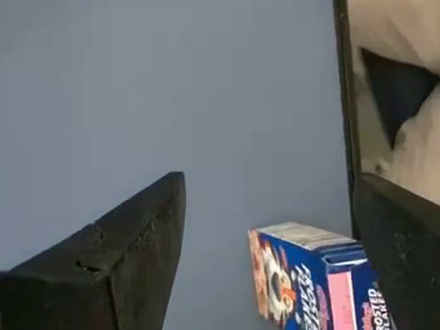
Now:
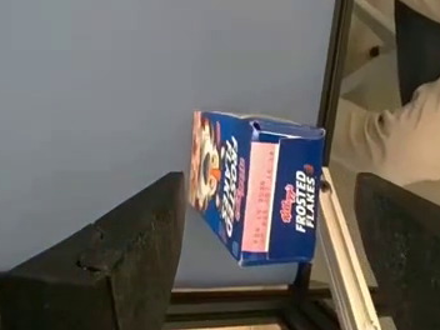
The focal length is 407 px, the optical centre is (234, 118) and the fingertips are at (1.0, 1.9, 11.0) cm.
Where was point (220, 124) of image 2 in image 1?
[284, 249]
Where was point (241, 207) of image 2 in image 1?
[328, 329]
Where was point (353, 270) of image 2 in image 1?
out of view
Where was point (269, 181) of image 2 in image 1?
[349, 304]
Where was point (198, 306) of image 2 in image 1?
out of view
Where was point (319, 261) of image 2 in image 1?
out of view
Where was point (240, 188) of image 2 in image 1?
[323, 311]
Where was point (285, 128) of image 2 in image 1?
[350, 254]
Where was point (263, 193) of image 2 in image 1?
[346, 315]
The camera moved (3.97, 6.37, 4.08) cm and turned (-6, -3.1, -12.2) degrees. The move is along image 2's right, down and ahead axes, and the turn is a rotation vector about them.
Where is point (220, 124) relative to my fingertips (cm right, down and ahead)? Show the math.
Match in image 1: (284, 249)
Lens distortion: small
Without the rotation = (284, 249) rotated by (6, 3.1, 12.2) degrees = (281, 214)
Parallax in y = 214 - 124 = 90 px
Pixels from centre = 214 - 118 = 96 px
Depth = (focal length * move down - pixels from centre * move ahead) / parallax = (407 * 6.37 - 96 * 4.08) / 90 = (2592.59 - 391.68) / 90 = 2200.91 / 90 = 24.5 cm
Right of the camera = (x - centre x) * depth / focal length = (220 - 234) * 24.5 / 407 = -0.8 cm
Down from the camera = (y - centre y) * depth / focal length = (124 - 118) * 24.5 / 407 = 0.4 cm
Offset = (right, down, depth) - fingertips = (-0.8, 0.4, 24.5) - (1.0, 1.9, 11.0) = (-1.8, -1.5, 13.5) cm
Would the fingertips close on that exact spot? no
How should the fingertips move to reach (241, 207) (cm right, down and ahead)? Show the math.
Match in image 1: (328, 329)
Lens distortion: small
Without the rotation = (328, 329) rotated by (6, 3.1, 12.2) degrees = (305, 296)
Parallax in y = 296 - 207 = 89 px
Pixels from centre = 296 - 118 = 178 px
Depth = (focal length * move down - pixels from centre * move ahead) / parallax = (407 * 6.37 - 178 * 4.08) / 89 = (2592.59 - 726.24) / 89 = 1866.35 / 89 = 21.0 cm
Right of the camera = (x - centre x) * depth / focal length = (241 - 234) * 21.0 / 407 = 0.4 cm
Down from the camera = (y - centre y) * depth / focal length = (207 - 118) * 21.0 / 407 = 4.6 cm
Offset = (right, down, depth) - fingertips = (0.4, 4.6, 21.0) - (1.0, 1.9, 11.0) = (-0.6, 2.7, 10.0) cm
Would the fingertips close on that exact spot? no
